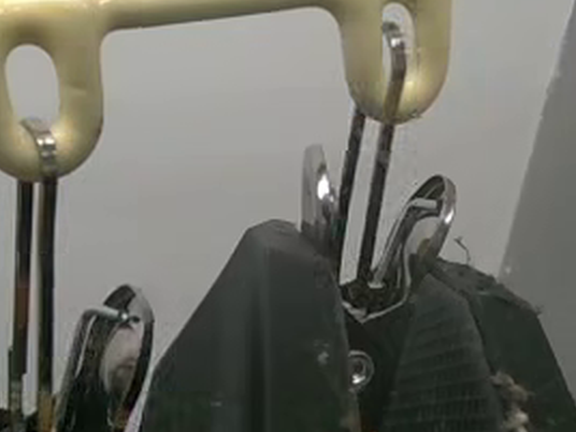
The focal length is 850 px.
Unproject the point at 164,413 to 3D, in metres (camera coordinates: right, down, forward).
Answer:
(-0.011, 0.017, 0.074)

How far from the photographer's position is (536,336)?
80 millimetres

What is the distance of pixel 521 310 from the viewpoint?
83mm

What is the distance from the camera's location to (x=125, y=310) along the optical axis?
13.8 centimetres

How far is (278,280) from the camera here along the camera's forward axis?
84 millimetres

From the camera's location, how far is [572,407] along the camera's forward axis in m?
0.073

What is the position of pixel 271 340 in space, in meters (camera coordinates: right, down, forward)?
(-0.001, 0.011, 0.075)

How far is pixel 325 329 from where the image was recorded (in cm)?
7.7

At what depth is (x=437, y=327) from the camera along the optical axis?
0.276 feet

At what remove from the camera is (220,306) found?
0.276 ft

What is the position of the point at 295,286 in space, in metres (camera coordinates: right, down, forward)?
(0.001, 0.007, 0.083)

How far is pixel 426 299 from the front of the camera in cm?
9.0
